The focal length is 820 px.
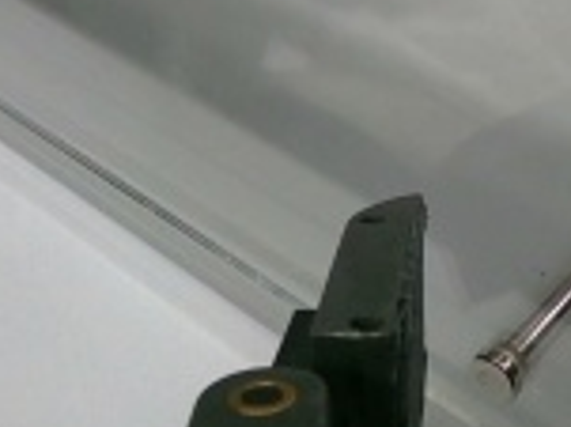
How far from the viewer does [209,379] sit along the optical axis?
0.147 m

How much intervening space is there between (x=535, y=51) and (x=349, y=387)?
0.119 m

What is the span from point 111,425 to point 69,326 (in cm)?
2.2

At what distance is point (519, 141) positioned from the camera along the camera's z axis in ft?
0.529

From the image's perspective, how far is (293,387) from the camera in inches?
2.85

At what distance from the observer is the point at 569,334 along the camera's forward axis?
0.405ft

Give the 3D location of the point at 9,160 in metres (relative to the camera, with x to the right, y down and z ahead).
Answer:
(-0.056, -0.011, 0.187)

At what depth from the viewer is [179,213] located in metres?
0.173

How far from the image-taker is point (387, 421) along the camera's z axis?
2.97 inches

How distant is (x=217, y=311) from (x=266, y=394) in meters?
0.082

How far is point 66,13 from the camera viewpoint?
21.5cm

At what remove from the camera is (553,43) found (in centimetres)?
17.1

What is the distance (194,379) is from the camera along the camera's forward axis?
0.148 meters

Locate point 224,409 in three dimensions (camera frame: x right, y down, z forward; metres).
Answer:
(-0.005, 0.016, 0.071)

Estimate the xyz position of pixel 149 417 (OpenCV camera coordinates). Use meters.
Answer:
(-0.022, 0.034, 0.146)
